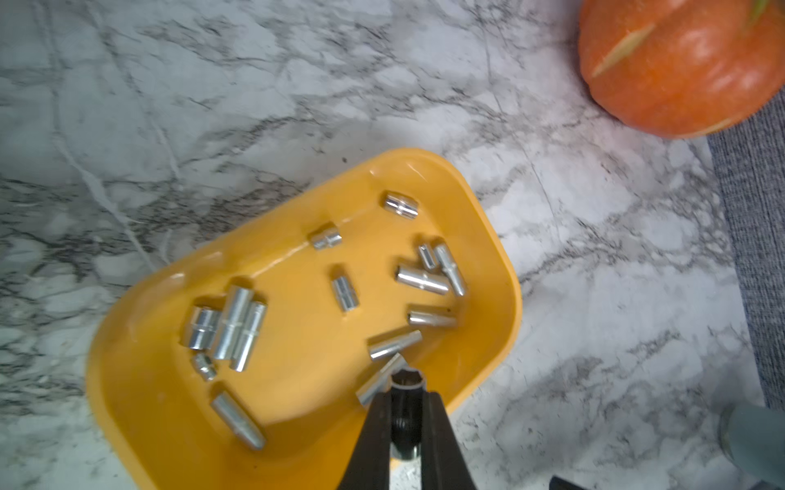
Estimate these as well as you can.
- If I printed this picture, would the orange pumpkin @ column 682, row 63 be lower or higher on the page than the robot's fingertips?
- In the picture, the orange pumpkin @ column 682, row 63 appears higher than the robot's fingertips.
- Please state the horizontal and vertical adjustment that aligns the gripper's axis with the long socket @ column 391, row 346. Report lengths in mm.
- In the end effector's frame, pointing the fingers straight at the long socket @ column 391, row 346 calls for a shift of 7 mm to the left and 86 mm down.
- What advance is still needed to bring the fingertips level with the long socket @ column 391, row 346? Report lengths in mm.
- Looks like 111 mm.
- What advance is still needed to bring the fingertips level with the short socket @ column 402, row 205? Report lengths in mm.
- Looks like 162 mm.
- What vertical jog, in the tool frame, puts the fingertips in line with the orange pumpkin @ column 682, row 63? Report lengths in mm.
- The up/down move of the end effector in its own frame that lines it up with the orange pumpkin @ column 682, row 63 is 117 mm up.
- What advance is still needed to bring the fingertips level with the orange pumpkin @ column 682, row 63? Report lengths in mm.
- Looks like 228 mm.
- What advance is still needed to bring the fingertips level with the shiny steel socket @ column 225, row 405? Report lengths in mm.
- Looks like 61 mm.
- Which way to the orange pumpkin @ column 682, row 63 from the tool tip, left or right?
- Hmm, right.
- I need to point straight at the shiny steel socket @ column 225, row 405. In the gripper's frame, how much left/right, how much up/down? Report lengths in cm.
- The gripper should go 12.1 cm to the left and 8.8 cm down.
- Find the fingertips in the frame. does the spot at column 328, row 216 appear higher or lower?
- In the frame, the spot at column 328, row 216 appears higher than the fingertips.
